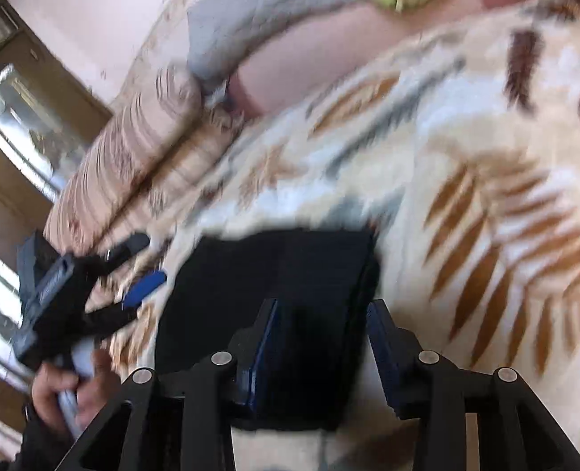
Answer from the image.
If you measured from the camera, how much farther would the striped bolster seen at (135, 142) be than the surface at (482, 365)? approximately 17.3 inches
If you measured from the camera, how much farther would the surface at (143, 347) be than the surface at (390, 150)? approximately 4.4 inches
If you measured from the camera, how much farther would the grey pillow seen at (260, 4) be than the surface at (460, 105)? approximately 11.0 inches
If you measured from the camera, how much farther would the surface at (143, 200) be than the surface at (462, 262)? approximately 19.0 inches
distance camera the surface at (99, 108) approximately 45.0 inches
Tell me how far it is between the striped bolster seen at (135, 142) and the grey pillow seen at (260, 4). approximately 16.8 inches
